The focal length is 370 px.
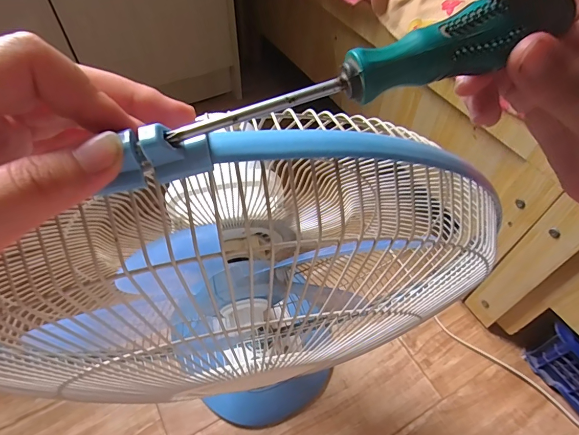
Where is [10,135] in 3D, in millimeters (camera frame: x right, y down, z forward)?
(-99, -29, 131)

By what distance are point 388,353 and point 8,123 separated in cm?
64.4

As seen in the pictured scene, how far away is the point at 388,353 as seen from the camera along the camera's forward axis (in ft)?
2.126

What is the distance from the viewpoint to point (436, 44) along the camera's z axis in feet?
0.442

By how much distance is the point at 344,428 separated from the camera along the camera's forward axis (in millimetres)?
574

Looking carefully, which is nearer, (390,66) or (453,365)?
(390,66)

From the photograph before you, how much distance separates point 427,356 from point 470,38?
61.6 centimetres

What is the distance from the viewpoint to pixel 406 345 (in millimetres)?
655

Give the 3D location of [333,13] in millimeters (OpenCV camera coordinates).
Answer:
(83, -387, 709)

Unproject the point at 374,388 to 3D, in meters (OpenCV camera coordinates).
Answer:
(0.138, 0.279, 0.612)

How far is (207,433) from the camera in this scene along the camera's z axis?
1.845ft

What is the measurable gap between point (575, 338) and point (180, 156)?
0.631m

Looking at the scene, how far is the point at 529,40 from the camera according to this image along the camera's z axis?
129 mm

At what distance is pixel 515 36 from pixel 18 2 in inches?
32.67

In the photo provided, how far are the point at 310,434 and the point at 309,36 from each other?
0.793m

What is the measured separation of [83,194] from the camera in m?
0.122

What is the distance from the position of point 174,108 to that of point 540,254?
547mm

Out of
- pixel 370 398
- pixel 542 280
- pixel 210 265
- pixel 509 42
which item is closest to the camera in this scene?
pixel 509 42

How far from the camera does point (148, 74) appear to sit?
91.1cm

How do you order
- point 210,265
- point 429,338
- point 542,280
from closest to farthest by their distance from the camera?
point 210,265
point 542,280
point 429,338

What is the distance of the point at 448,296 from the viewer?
272mm

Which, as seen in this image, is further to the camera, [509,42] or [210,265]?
[210,265]

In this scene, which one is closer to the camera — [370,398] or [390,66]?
[390,66]
